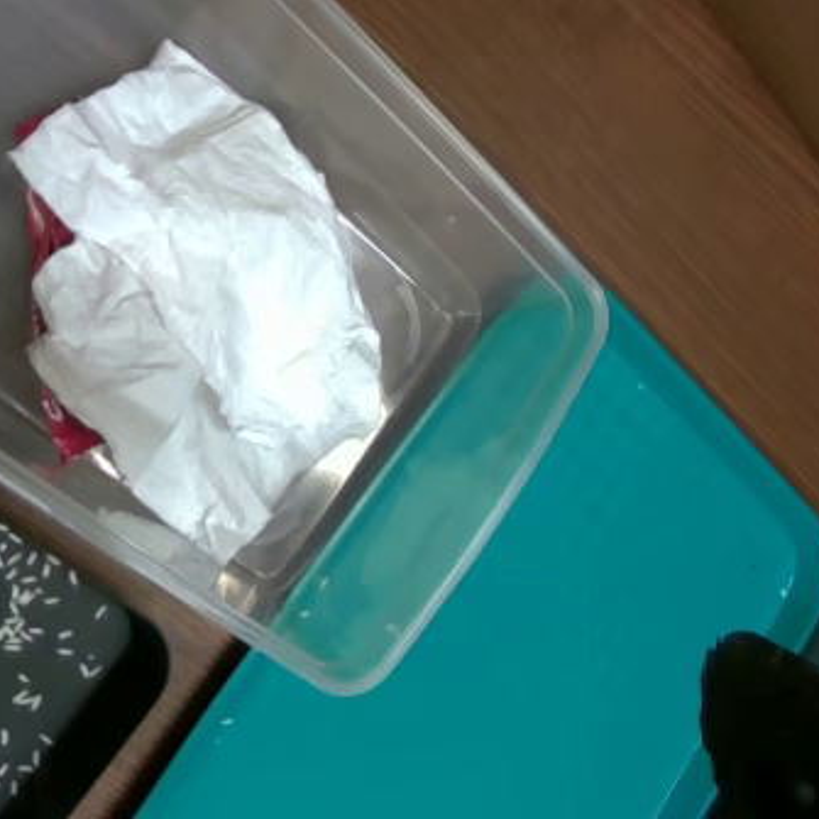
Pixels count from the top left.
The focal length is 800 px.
the red packet at (50, 404) L/R of the fingertips:
left
tool tip to the crumpled napkin at (204, 294):
22.1 cm
the red packet at (50, 404) axial distance ahead of gripper:
19.0 cm
